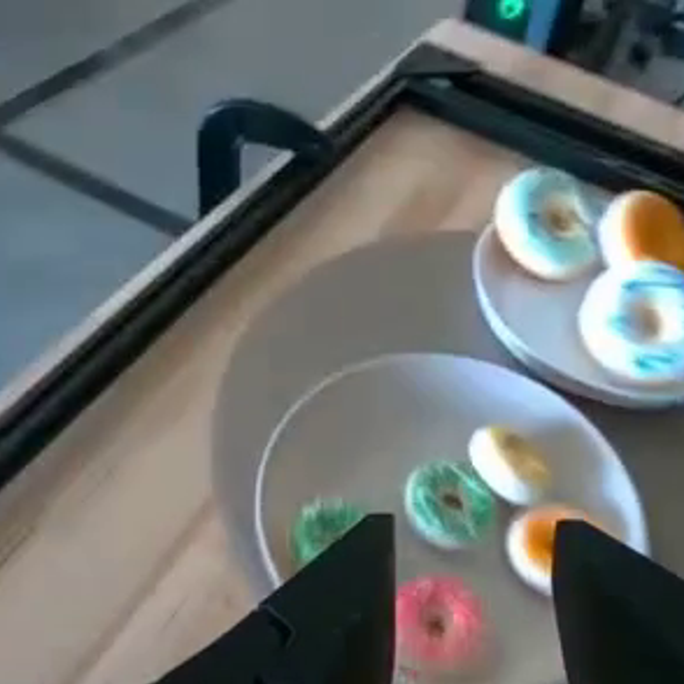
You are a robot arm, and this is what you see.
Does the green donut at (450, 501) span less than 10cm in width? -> Yep
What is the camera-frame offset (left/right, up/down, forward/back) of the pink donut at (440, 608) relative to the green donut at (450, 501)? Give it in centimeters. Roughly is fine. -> 1cm left, then 5cm down, then 4cm back
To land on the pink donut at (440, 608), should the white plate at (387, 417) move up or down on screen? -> Down
